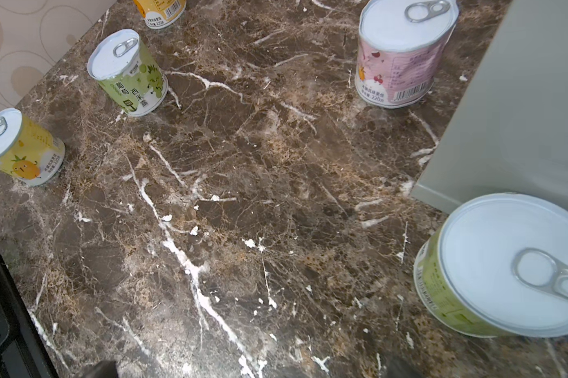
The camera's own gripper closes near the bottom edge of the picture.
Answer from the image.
Input: Is the yellow can at x=17, y=145 less than 60 centimeters away from the gripper tips or not?
Output: yes
Input: whats the distance gripper tips -> the green can at x=124, y=67
Output: 34.0 centimeters, roughly.
